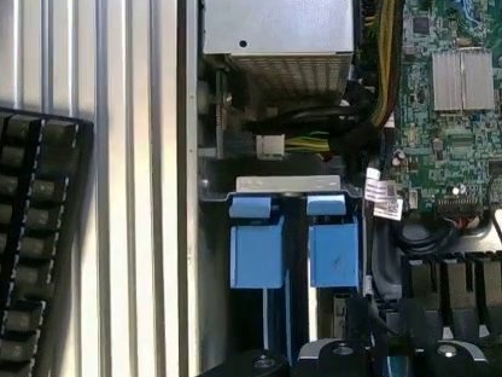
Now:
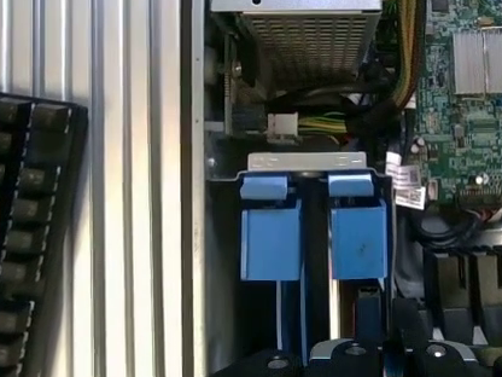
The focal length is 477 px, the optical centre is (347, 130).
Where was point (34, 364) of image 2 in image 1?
[46, 358]
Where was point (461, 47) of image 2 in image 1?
[440, 67]
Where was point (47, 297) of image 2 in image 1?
[57, 297]
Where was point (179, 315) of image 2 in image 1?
[178, 315]
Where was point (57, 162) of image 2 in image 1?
[65, 174]
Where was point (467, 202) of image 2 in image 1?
[445, 211]
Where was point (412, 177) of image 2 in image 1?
[389, 191]
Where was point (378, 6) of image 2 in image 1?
[350, 47]
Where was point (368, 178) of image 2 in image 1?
[342, 199]
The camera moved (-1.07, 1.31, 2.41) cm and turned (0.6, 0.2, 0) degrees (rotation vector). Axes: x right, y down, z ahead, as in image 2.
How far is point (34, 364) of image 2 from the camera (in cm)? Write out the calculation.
Match in image 1: (46, 358)
Lens distortion: too large to triangulate
Depth: about 29.8 cm
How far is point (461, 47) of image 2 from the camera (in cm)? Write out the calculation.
Match in image 1: (440, 67)
Lens distortion: small
With the camera's turn undone = (440, 67) rotated by (-0.6, -0.2, 0) degrees = (438, 72)
Disparity in y = 72 - 47 = 25 px
Pixels from centre = 72 - 130 = -58 px
Depth = (focal length * move down - pixels from centre * move ahead) / disparity = (477 * 1.31 - (-58) * 2.41) / 25 = (624.87 - (-139.78)) / 25 = 764.65 / 25 = 30.6 cm
